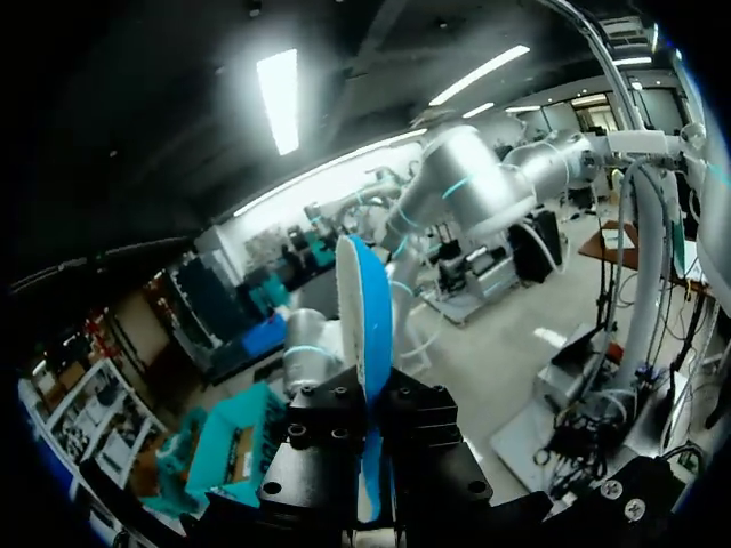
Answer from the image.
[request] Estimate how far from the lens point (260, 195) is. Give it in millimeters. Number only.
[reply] 5215
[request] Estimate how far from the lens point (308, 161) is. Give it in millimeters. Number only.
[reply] 5301
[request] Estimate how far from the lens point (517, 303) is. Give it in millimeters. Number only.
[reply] 1801
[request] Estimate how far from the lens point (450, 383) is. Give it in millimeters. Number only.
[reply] 1443
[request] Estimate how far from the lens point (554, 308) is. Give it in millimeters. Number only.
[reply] 1511
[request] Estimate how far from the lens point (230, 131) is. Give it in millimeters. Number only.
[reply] 2734
